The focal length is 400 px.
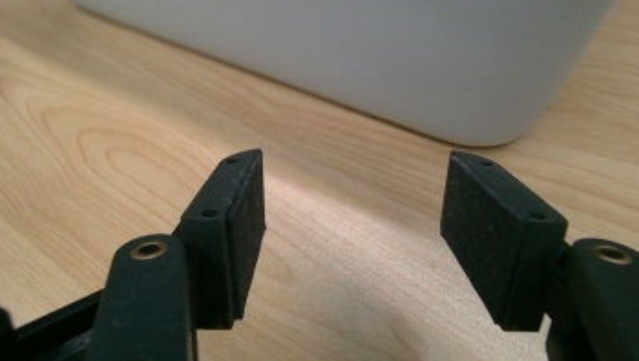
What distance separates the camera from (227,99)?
19.3cm

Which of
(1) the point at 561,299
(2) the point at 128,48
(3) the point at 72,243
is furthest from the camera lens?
(2) the point at 128,48

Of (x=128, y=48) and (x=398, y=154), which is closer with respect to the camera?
(x=398, y=154)

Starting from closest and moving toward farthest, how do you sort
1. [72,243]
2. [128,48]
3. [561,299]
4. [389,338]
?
[561,299], [389,338], [72,243], [128,48]

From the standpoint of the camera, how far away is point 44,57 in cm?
22.2

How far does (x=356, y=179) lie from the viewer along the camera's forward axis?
16.1cm

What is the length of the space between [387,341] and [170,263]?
0.084 metres

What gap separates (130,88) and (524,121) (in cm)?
18.5

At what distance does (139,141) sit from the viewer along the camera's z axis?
18.0 cm

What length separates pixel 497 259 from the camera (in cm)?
7.8

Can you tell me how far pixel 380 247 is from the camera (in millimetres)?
144

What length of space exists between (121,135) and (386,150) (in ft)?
0.396

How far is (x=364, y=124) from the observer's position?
7.02 inches

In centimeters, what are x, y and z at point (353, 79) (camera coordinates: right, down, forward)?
(1.4, -4.3, 16.6)

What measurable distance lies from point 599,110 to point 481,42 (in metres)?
0.094

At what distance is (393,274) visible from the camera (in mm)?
137

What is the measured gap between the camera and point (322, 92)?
0.600ft

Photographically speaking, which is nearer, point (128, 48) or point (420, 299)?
point (420, 299)

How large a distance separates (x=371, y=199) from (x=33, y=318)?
4.85 inches

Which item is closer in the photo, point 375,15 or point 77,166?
point 375,15

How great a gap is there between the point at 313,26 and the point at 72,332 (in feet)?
0.427

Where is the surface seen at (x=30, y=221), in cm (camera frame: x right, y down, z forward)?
(-11.5, 1.6, 15.8)

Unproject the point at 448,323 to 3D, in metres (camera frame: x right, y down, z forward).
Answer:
(0.041, 0.046, 0.127)
